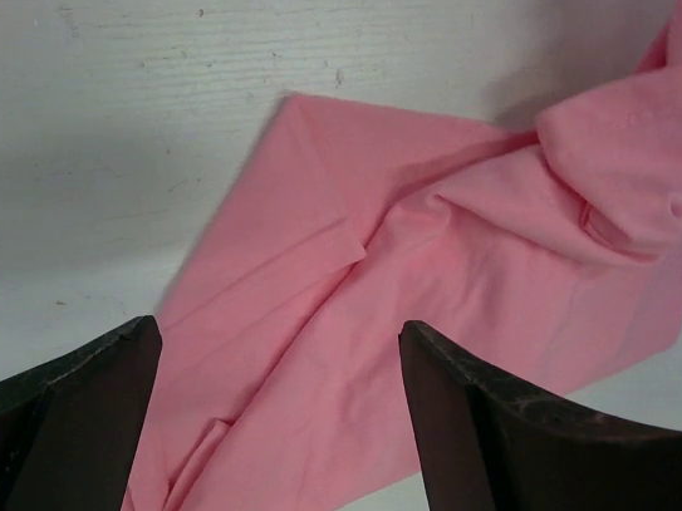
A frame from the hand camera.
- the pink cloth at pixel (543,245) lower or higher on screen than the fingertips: Higher.
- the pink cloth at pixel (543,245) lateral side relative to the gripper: Right.
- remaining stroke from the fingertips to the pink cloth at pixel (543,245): 4 inches.
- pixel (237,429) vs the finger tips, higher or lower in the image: Lower.
